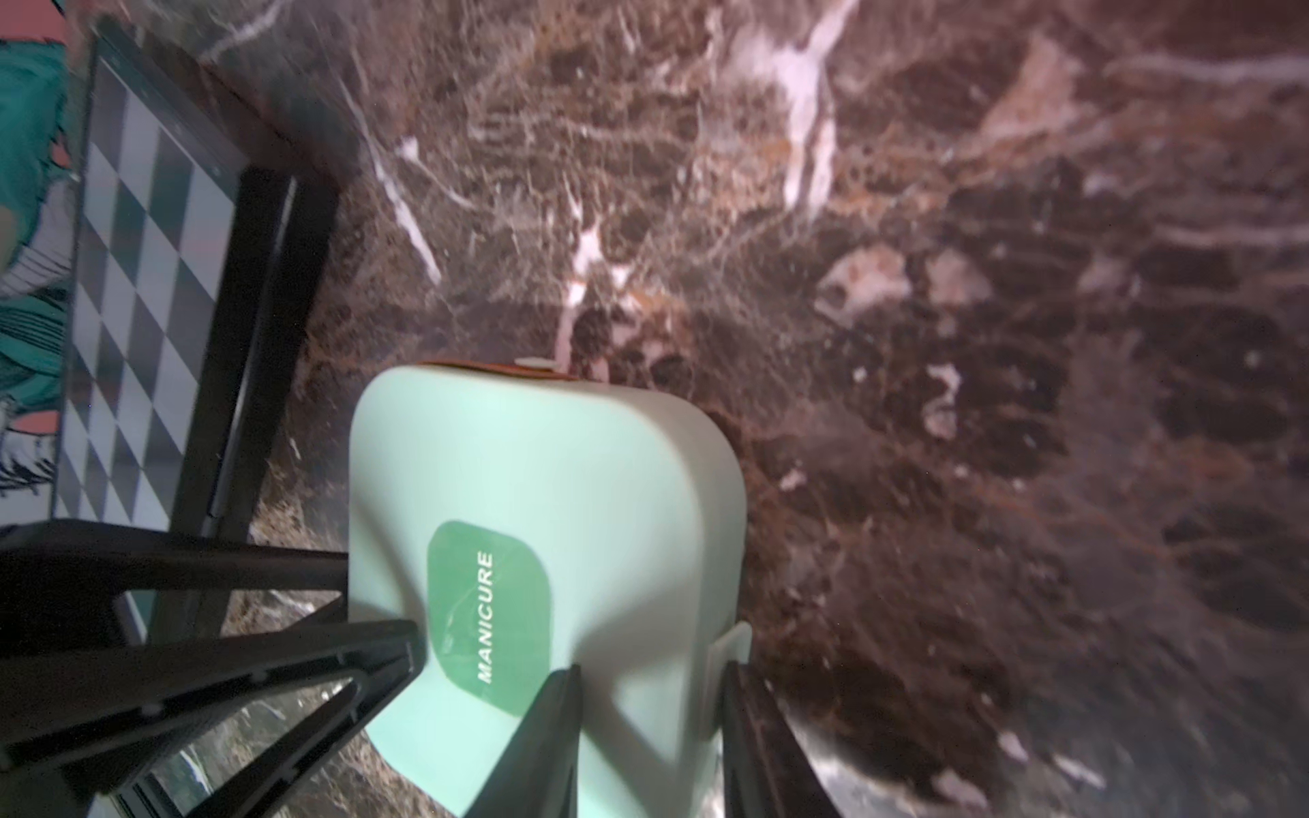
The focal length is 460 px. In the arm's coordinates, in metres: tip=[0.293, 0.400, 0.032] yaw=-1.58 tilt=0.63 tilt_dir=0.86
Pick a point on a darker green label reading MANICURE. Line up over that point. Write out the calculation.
Darker green label reading MANICURE: at (488, 609)
Spot straight below the gripper: (651, 682)
Gap right in the picture ≈ -0.037 m
Gap up in the picture ≈ 0.010 m
Picture right, in the arm's axes = (cos(yaw), sin(yaw)) = (cos(-1.58), sin(-1.58)) = (-0.009, -1.000)
Picture up, in the arm's axes = (-sin(yaw), cos(yaw)) = (1.000, -0.009)
Move = gap right × picture right + gap up × picture up = -0.037 × (-0.009, -1.000) + 0.010 × (1.000, -0.009) = (0.010, 0.037) m
Goal = tip + move = (0.293, 0.400) + (0.010, 0.037) = (0.303, 0.437) m
Distance to move = √(0.010² + 0.037²) = 0.038 m
Lined up before moving (within 0.02 m)? 0.038 ≥ 0.02, so no
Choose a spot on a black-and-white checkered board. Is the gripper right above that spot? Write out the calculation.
Black-and-white checkered board: at (135, 283)
Spot straight below the gripper: (651, 682)
Gap right in the picture ≈ -0.234 m
Gap up in the picture ≈ 0.095 m
Picture right, in the arm's axes = (cos(yaw), sin(yaw)) = (cos(-1.58), sin(-1.58)) = (-0.009, -1.000)
Picture up, in the arm's axes = (-sin(yaw), cos(yaw)) = (1.000, -0.009)
Move = gap right × picture right + gap up × picture up = -0.234 × (-0.009, -1.000) + 0.095 × (1.000, -0.009) = (0.097, 0.233) m
Goal = tip + move = (0.293, 0.400) + (0.097, 0.233) = (0.390, 0.633) m
Distance to move = √(0.097² + 0.233²) = 0.252 m
Lined up (within 0.02 m)? 0.252 ≥ 0.02, so no
